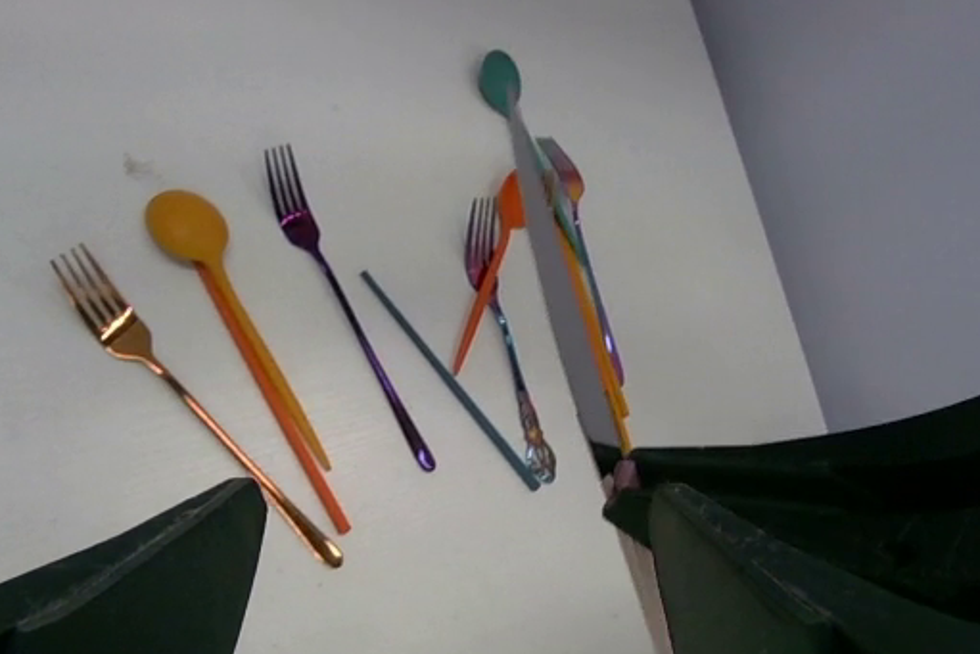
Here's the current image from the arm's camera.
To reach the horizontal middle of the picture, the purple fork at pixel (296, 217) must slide right.
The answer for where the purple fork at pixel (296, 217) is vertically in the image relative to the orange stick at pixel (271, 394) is up.
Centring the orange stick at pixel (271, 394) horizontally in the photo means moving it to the right.
